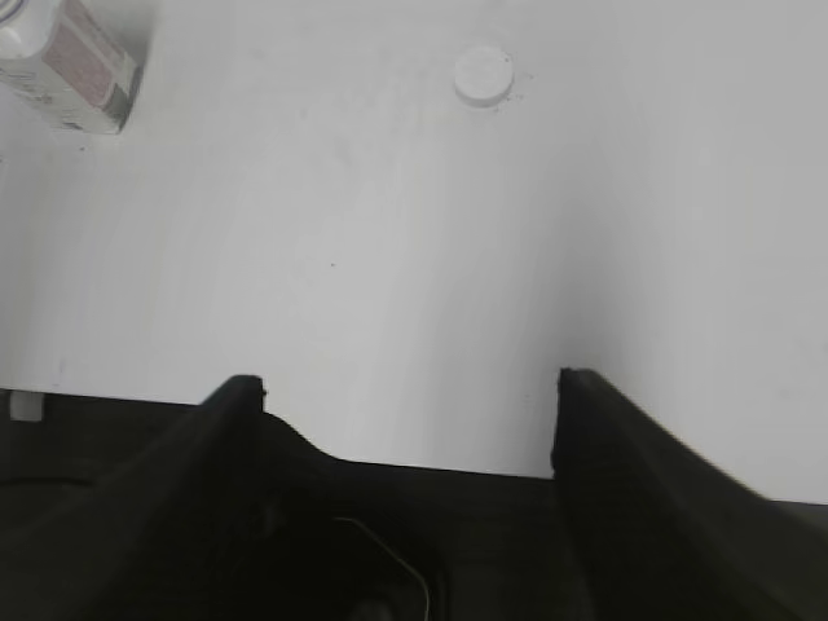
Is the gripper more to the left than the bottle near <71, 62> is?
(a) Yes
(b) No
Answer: b
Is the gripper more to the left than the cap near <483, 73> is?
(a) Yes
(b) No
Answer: a
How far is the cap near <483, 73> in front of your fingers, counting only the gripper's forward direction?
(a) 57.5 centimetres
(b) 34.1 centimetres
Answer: b
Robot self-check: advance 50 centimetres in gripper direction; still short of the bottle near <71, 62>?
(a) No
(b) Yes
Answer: a
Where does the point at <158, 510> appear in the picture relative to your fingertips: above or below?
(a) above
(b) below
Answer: b
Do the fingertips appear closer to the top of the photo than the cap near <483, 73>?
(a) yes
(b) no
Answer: b
